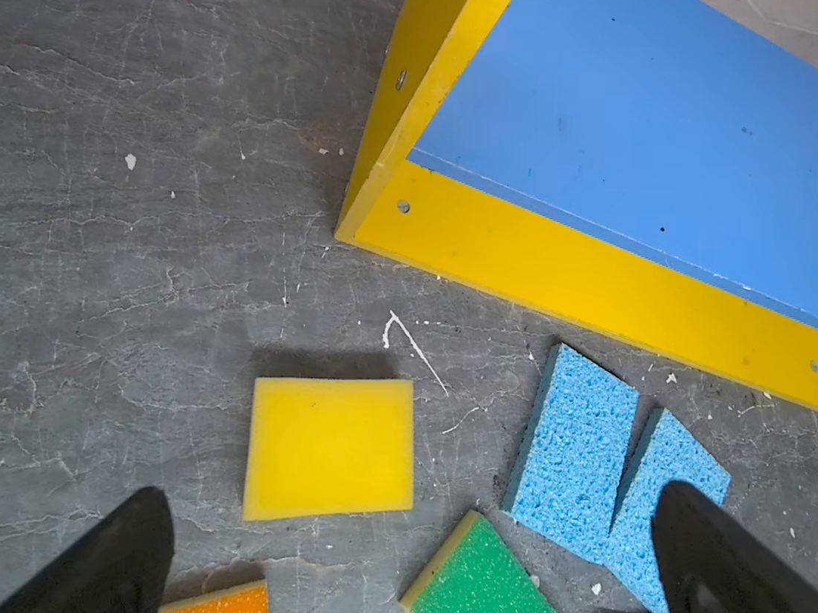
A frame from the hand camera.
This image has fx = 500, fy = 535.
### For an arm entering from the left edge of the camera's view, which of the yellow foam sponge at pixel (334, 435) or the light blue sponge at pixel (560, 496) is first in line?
the yellow foam sponge

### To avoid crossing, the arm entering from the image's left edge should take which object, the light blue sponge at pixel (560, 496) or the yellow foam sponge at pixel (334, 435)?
the yellow foam sponge

